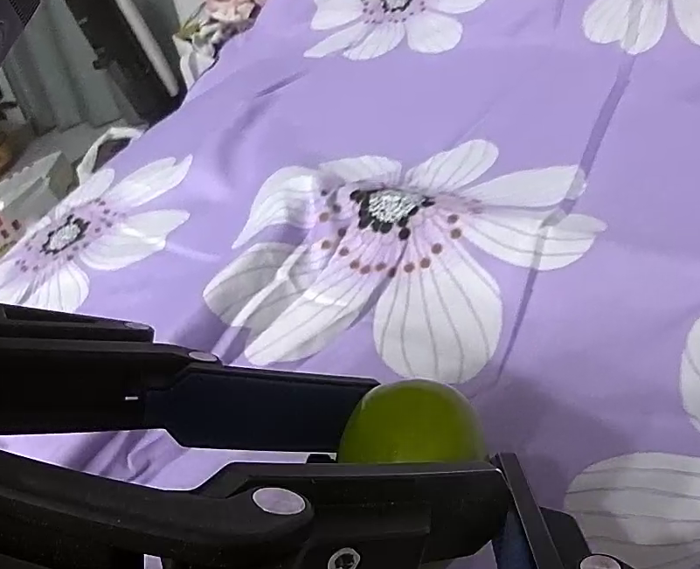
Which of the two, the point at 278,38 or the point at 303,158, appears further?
the point at 278,38

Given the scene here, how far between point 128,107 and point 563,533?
6.074 ft

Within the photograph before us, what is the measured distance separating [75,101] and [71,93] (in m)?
0.043

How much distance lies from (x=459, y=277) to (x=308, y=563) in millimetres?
242

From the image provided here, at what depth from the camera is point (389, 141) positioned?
0.438 m

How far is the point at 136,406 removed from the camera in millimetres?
107

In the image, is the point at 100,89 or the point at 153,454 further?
the point at 100,89

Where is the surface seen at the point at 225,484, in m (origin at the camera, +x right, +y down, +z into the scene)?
(-0.017, 0.025, 0.065)

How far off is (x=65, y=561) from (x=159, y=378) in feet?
0.211

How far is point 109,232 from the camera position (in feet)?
1.398

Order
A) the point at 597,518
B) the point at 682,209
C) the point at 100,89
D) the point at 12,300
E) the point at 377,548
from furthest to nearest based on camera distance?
1. the point at 100,89
2. the point at 12,300
3. the point at 682,209
4. the point at 597,518
5. the point at 377,548

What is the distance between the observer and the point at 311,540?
61 millimetres

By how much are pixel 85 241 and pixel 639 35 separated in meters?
0.579

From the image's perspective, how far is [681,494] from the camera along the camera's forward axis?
6.44 inches

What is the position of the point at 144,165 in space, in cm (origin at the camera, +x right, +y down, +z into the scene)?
(-20.8, -12.1, 50.8)

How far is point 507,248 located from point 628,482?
0.140 meters

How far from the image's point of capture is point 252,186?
422mm

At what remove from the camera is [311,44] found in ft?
2.188

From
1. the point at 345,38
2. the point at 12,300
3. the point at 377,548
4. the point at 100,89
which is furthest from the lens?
the point at 100,89

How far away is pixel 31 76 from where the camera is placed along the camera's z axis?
191.8 centimetres

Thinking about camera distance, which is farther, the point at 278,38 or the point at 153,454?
the point at 278,38

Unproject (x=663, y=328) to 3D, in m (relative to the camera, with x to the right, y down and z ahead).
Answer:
(0.147, 0.019, 0.223)

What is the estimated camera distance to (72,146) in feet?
6.163
